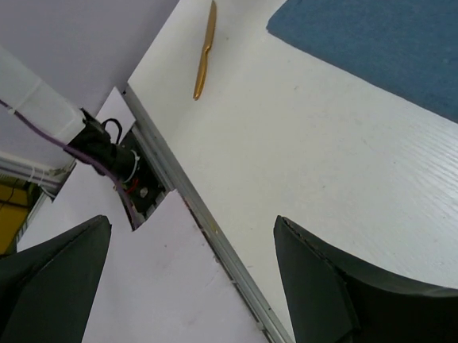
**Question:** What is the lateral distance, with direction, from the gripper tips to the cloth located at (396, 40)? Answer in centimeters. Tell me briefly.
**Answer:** That's 20.8 centimeters right.

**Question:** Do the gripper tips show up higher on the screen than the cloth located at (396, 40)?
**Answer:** No.

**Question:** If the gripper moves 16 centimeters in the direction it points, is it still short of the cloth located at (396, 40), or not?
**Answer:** yes

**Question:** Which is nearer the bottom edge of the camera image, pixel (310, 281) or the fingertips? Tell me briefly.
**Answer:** Pixel (310, 281) is nearer the bottom of the camera image than the fingertips.

